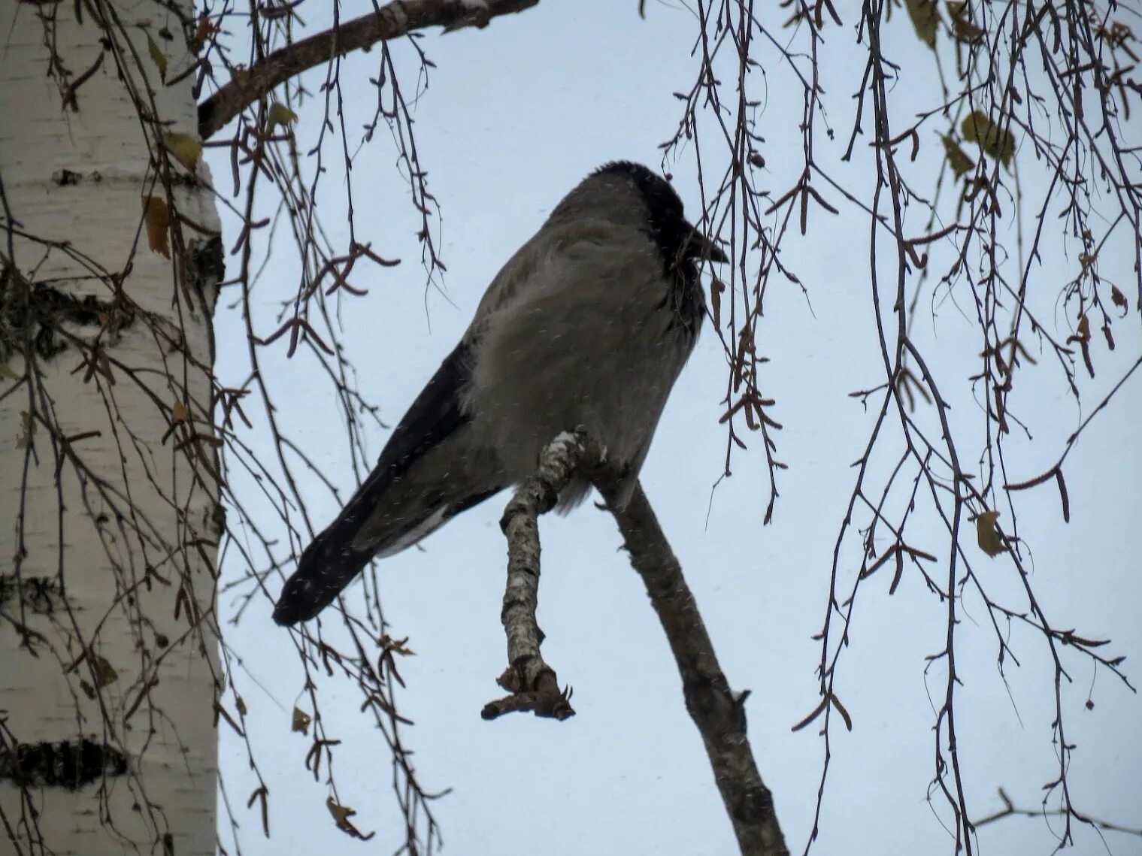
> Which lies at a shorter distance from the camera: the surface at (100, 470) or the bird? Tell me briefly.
Going with the surface at (100, 470).
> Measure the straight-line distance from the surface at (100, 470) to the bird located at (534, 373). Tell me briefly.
~0.371 m
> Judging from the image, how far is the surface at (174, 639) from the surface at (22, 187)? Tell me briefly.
Somewhere around 0.256 m.
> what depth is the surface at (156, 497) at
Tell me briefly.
0.936 m or so.
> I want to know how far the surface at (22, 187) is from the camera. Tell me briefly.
Roughly 0.958 m.
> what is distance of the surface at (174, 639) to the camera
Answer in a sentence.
Its depth is about 0.931 m.
